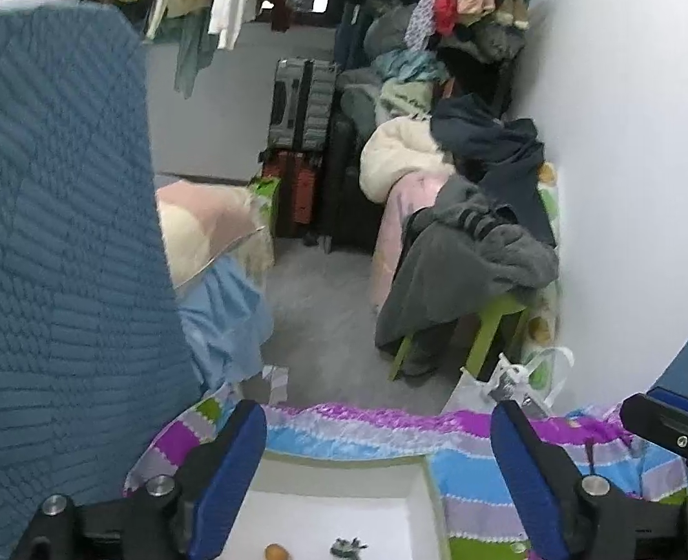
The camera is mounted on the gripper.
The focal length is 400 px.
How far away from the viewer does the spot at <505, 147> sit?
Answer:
The spot at <505, 147> sits about 1.128 meters away.
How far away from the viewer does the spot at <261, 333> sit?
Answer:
The spot at <261, 333> sits about 0.798 meters away.
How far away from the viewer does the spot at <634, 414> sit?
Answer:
The spot at <634, 414> sits about 0.138 meters away.
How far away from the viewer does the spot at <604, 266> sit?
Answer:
The spot at <604, 266> sits about 0.833 meters away.
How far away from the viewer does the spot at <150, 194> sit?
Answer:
The spot at <150, 194> sits about 0.356 meters away.
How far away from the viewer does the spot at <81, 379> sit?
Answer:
The spot at <81, 379> sits about 0.260 meters away.
